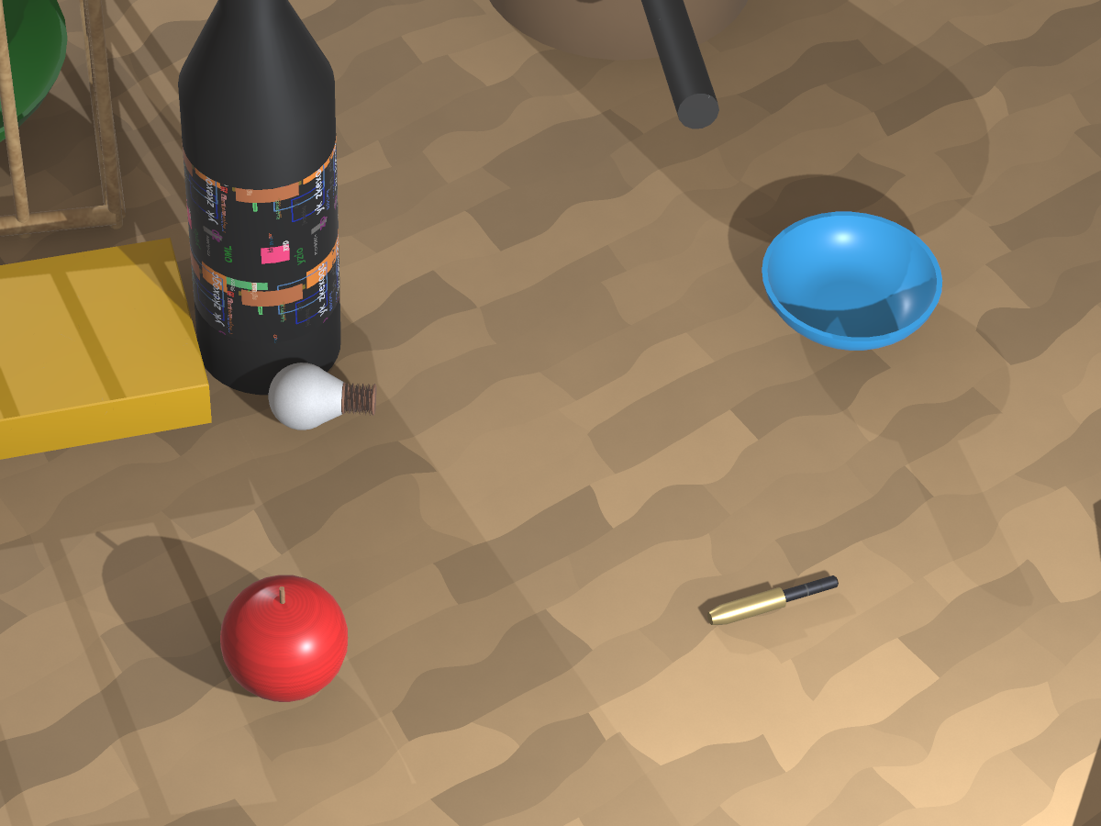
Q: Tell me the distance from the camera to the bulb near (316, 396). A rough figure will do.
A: approximately 1.6 metres
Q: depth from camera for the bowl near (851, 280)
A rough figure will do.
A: approximately 1.7 metres
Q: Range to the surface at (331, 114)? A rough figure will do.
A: approximately 1.5 metres
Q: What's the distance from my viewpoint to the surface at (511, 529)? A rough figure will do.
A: approximately 1.6 metres
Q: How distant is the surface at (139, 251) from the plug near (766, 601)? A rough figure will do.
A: approximately 0.4 metres
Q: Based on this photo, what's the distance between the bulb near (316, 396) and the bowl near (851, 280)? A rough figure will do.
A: approximately 0.3 metres
